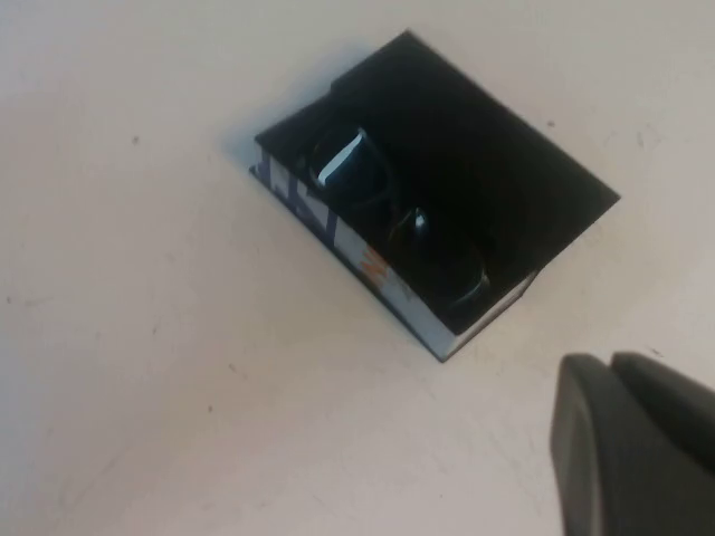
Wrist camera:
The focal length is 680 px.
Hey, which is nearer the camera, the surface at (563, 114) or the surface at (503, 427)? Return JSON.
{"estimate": "surface at (503, 427)"}

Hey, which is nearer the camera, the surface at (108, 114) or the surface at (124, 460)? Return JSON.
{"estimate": "surface at (124, 460)"}

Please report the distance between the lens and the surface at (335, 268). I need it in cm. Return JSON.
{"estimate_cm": 39.9}

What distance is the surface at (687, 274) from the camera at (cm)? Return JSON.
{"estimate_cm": 40.9}

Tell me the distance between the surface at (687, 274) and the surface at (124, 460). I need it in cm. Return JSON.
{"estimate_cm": 33.5}

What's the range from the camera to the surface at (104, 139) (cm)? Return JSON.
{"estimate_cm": 43.1}

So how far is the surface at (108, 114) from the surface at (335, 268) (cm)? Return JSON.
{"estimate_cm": 18.3}

